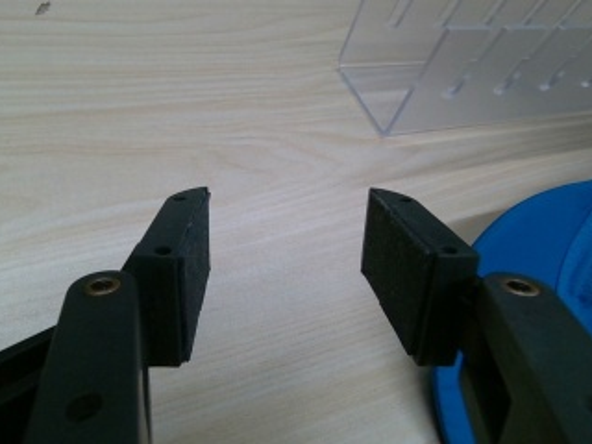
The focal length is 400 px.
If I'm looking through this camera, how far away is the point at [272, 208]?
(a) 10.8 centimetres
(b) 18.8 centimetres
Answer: (b) 18.8 centimetres
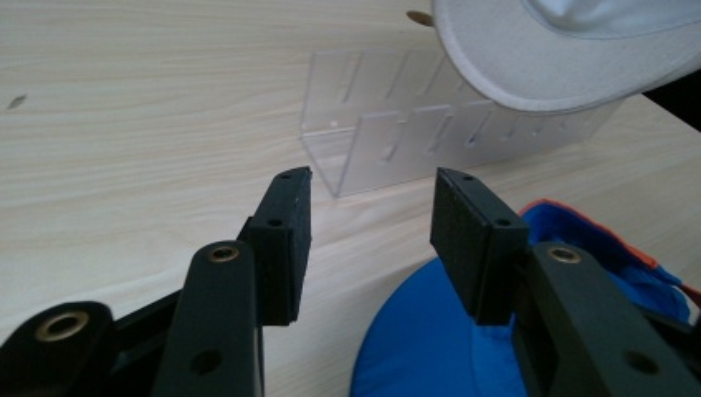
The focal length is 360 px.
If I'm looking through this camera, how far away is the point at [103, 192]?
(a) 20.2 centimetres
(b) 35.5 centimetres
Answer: (a) 20.2 centimetres
